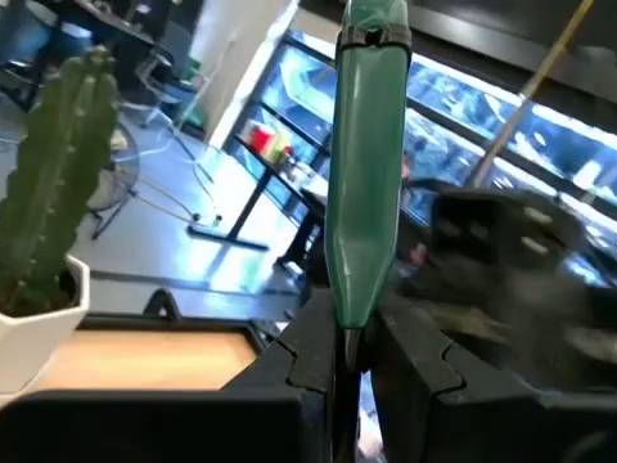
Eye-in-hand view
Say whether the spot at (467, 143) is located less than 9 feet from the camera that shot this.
nope
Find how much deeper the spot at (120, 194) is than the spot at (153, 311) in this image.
5.8 feet
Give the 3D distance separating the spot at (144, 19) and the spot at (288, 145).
6.7 feet
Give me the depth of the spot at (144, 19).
11.9 feet
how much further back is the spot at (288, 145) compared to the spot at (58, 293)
7.4 feet
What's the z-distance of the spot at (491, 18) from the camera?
11.0 feet
